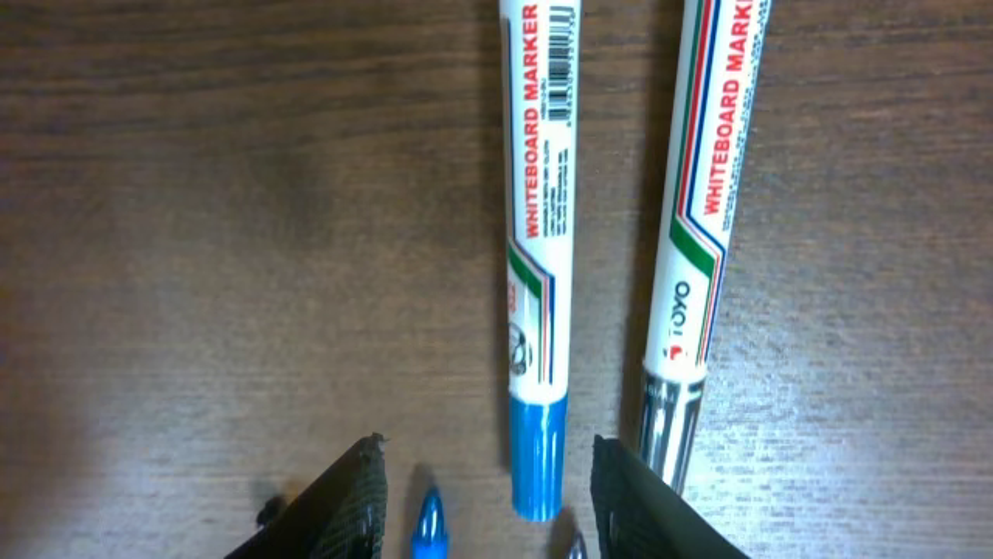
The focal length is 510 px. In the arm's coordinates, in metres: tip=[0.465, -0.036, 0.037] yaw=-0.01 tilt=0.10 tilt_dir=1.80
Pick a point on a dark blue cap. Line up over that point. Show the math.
Dark blue cap: pixel (536, 420)
Going straight down, the gripper lands at: (496, 353)
Offset right in the image ≈ 0.010 m
Offset up in the image ≈ -0.012 m
Image right, in the arm's axes = (cos(yaw), sin(yaw)) = (cos(-0.01), sin(-0.01)) = (1.000, -0.010)
Image up, in the arm's axes = (-sin(yaw), cos(yaw)) = (0.010, 1.000)
Move = offset right * image right + offset up * image up = 0.010 * (1.000, -0.010) + (-0.012) * (0.010, 1.000) = (0.010, -0.012) m
Target = tip + move = (0.465, -0.036) + (0.010, -0.012) = (0.475, -0.048) m
Distance to move = sqrt(0.010^2 + (-0.012)^2) = 0.016 m
Lined up before the move (within 0.02 m)? 0.016 < 0.02, so yes
